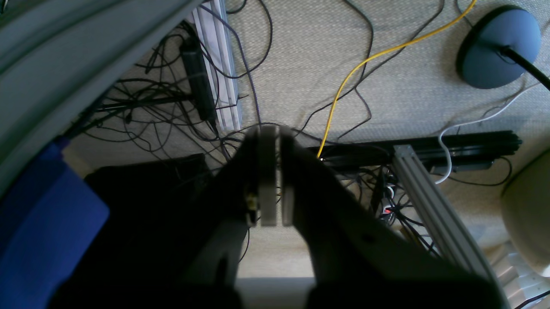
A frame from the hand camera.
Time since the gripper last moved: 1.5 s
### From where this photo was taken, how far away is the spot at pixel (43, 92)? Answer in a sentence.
From the viewpoint of this photo, the spot at pixel (43, 92) is 12.9 cm away.

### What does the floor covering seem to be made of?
It looks like woven carpet fibre.

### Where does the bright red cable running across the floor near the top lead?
That cable is yellow, not red.

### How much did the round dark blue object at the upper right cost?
I can't tell its price from the photo.

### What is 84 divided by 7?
84 divided by 7 is 12.

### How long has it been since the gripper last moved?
It has been 1.5 seconds since the gripper last moved.

